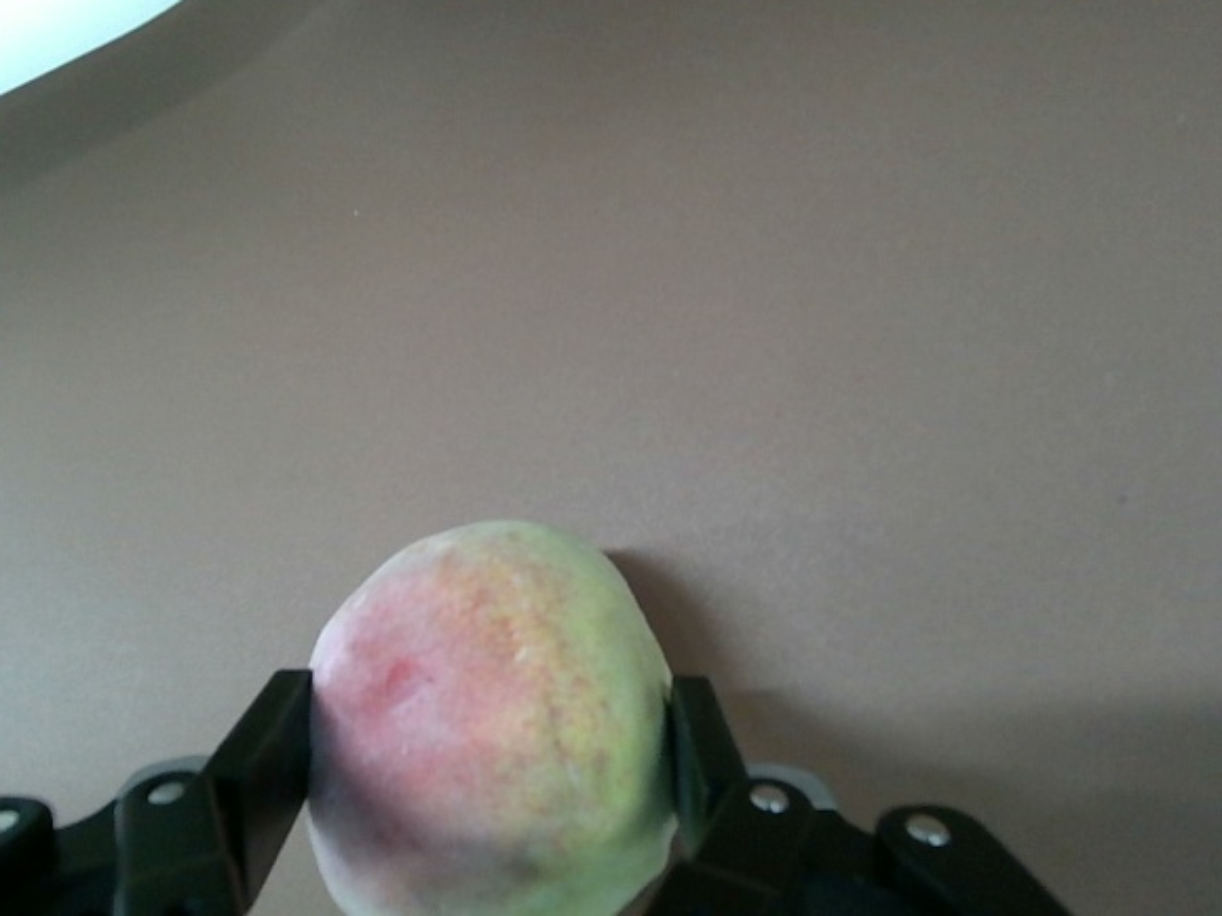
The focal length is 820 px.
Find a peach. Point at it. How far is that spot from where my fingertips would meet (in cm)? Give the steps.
Where the fingertips would meet: at (498, 710), depth ≈ 16.4 cm
Peach: at (492, 672), depth ≈ 13.2 cm
Ahead = object depth - fingertip depth = 13.2 - 16.4 = -3.2 cm
Right of the fingertips ≈ 0.1 cm
Down from the fingertips ≈ -1.8 cm
Straight-line distance = √(ahead² + right² + down²) = √((-3.2)² + 0.1² + (-1.8)²) = 3.7 cm
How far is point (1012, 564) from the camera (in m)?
0.166
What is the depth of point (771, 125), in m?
0.214
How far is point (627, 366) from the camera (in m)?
0.211
